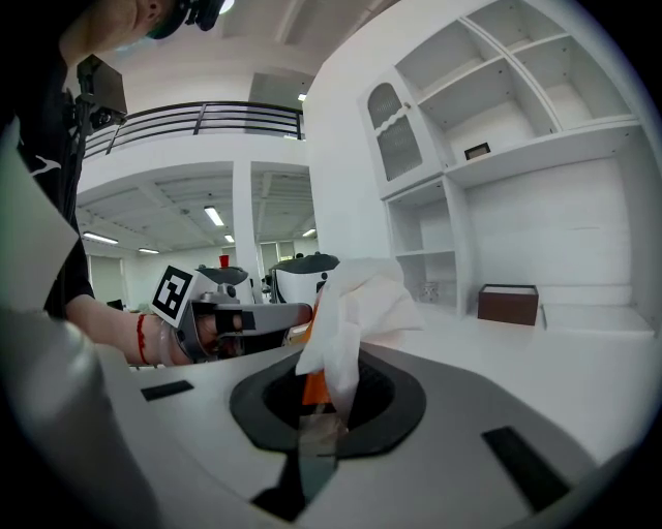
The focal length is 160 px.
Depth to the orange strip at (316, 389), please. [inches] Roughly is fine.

3 in.

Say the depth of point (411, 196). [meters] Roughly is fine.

0.60 m.

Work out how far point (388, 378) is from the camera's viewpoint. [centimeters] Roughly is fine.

6 cm.

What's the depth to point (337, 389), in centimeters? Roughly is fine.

7 cm.

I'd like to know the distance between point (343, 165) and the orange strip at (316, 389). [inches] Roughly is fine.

62 in.

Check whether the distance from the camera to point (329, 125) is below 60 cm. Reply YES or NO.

NO.

